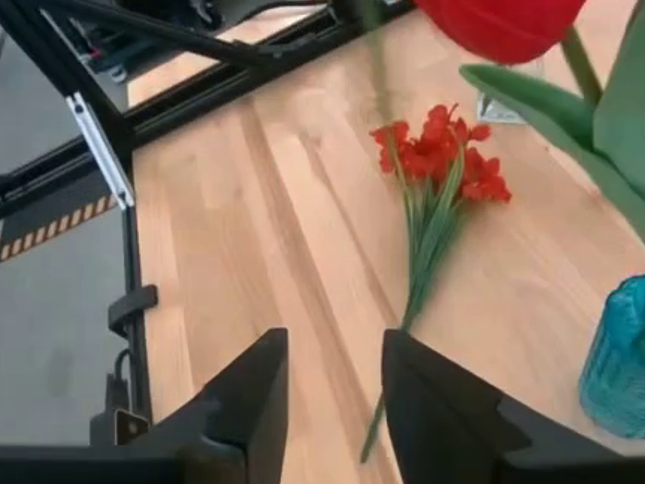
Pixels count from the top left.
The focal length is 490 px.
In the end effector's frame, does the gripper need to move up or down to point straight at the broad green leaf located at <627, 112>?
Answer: up
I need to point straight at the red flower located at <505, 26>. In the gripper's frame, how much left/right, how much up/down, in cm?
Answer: 3.9 cm to the right, 6.8 cm up
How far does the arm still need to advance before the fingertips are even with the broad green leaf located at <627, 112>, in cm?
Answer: approximately 4.0 cm
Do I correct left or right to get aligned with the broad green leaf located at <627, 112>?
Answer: right
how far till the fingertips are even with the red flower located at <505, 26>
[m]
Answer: approximately 0.029 m
